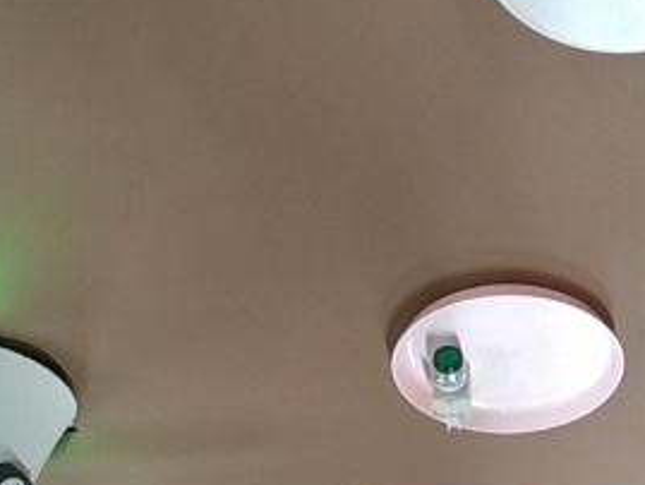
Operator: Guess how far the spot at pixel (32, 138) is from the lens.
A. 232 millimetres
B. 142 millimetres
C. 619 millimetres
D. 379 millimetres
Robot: C
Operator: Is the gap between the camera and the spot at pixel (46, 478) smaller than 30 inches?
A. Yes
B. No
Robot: B
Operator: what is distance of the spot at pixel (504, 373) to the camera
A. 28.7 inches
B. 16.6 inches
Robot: A
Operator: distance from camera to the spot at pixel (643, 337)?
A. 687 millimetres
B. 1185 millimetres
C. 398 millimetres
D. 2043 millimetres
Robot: A
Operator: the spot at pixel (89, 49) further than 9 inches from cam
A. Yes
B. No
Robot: A
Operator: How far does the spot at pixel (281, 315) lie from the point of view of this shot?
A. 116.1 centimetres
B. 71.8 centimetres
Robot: B
